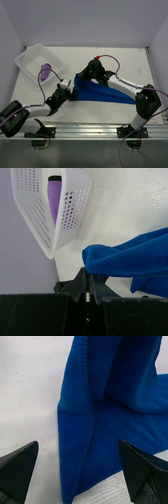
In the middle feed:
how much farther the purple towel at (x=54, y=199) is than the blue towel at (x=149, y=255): 0.24 m
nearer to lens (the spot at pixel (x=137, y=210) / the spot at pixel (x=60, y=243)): The spot at pixel (x=137, y=210)
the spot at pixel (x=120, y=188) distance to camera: 0.27 m
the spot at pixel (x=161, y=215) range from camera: 0.22 m
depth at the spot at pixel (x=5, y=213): 0.56 m
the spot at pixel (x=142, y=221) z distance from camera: 0.25 m
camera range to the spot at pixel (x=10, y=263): 0.58 m
